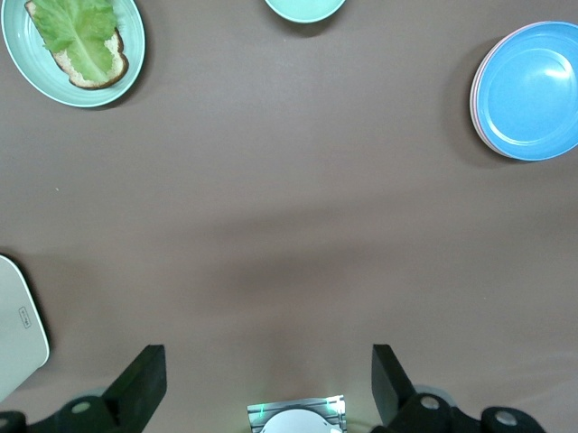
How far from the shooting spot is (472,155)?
1.907ft

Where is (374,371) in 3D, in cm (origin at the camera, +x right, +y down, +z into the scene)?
(3.4, 6.2, 14.4)

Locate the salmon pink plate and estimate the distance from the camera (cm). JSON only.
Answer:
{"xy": [474, 91], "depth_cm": 53.6}

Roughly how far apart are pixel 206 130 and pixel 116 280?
0.316 meters

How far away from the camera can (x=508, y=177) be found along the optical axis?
592mm

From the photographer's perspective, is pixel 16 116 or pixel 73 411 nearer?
pixel 73 411

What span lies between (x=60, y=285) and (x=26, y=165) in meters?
0.216

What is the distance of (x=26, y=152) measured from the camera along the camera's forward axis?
1.854ft

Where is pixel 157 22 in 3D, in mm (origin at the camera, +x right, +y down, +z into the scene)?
(-202, -299, 522)

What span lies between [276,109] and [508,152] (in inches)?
14.92

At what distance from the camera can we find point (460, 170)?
587mm

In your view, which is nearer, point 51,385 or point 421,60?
point 421,60

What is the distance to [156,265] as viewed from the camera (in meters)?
0.618

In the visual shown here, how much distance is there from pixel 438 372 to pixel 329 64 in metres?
0.608

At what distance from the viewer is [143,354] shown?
5.44 inches

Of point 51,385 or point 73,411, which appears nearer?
point 73,411

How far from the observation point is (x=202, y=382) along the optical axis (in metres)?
0.683

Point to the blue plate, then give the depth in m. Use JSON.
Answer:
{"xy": [532, 91], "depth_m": 0.550}

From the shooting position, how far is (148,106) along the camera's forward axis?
552 millimetres
